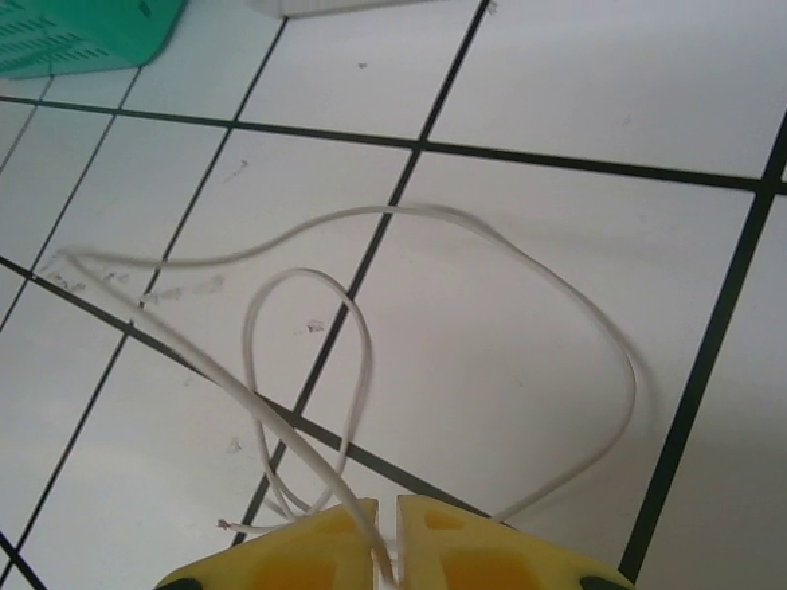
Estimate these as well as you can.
Along the direction of approach, how far does the teal basket at 15,39 lie ahead of the tips in m? Roughly is fine.
Approx. 0.26 meters
Could you tell me how far to the left or right the teal basket at 15,39 is from the fingers in m? Roughly is fine.
Left by 0.20 meters
Given the wrist camera frame, should the end effector be moved up or down to point directly at the teal basket at 15,39?
Up
